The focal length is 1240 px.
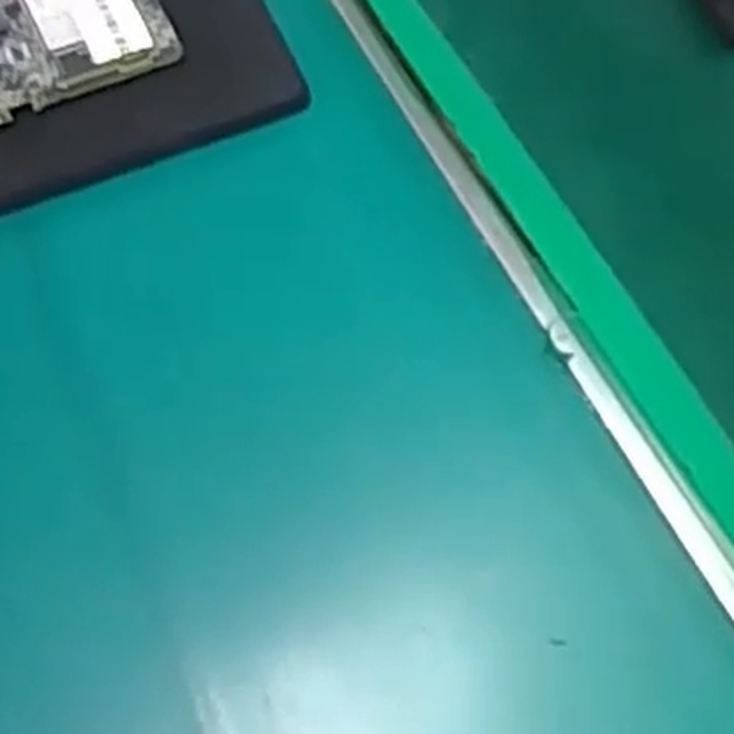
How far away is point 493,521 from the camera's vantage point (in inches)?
17.96

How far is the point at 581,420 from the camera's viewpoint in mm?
452

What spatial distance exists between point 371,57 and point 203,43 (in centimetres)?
7.1

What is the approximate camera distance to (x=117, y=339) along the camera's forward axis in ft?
1.585

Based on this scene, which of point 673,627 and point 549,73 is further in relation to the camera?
point 549,73

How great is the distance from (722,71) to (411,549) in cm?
23.4

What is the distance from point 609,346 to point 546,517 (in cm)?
6.5

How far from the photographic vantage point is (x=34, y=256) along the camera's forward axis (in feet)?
1.586

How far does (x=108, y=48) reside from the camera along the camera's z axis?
0.505m

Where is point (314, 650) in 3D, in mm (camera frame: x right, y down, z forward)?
(-19, 101, 457)

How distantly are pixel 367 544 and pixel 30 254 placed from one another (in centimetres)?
17.2

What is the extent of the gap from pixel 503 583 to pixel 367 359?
3.88 inches

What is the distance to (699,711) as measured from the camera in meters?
0.419

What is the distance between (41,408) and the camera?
0.472 m

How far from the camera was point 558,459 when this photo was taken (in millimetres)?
453

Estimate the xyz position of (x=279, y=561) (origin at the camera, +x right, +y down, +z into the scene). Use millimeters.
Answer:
(-32, 72, 466)

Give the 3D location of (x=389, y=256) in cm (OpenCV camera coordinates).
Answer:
(0.9, -4.4, 49.1)

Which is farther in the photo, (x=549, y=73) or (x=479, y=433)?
(x=549, y=73)

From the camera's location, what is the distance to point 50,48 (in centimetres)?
50.5

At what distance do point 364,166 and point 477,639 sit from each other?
0.189 m

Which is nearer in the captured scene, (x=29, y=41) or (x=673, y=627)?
(x=673, y=627)
